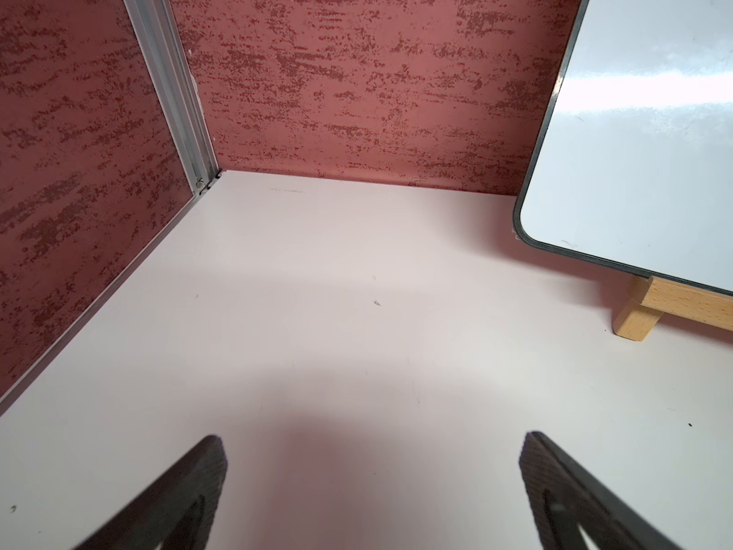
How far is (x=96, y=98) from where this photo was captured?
0.30 m

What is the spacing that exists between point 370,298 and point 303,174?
0.873 ft

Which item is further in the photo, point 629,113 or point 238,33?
point 238,33

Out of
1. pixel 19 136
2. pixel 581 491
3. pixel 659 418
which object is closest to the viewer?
pixel 581 491

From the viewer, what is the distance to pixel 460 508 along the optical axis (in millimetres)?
167

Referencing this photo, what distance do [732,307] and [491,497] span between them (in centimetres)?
19.8

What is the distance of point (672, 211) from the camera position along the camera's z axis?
0.21 m

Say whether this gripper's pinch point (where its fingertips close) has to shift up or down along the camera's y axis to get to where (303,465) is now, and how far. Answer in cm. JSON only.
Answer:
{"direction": "down", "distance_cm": 5.3}

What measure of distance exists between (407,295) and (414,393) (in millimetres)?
85

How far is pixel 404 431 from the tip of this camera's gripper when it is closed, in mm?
109

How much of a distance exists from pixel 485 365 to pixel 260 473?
16.2 cm

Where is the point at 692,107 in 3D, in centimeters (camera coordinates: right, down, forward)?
(21.3, -10.2, 19.5)

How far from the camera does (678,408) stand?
20.9 centimetres

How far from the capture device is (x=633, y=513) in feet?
0.21

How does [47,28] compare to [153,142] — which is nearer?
[47,28]

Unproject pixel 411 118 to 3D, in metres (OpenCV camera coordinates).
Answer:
(0.058, -0.188, 0.393)

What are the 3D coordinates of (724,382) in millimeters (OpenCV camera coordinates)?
(266, 75, 223)

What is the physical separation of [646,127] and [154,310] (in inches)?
15.12

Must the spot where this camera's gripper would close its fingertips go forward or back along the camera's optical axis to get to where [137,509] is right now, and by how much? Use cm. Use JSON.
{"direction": "back", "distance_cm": 2.8}

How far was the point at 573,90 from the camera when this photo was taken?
0.21 m

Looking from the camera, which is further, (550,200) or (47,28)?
(47,28)

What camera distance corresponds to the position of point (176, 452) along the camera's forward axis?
182 mm

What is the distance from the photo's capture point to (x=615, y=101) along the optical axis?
0.21 metres

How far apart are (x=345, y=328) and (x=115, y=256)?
0.28 metres

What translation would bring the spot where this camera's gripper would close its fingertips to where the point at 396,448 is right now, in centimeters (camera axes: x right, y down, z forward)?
(1.6, 4.8, 9.1)

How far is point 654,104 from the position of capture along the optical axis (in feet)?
0.66

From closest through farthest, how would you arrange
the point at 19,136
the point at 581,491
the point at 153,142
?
the point at 581,491
the point at 19,136
the point at 153,142
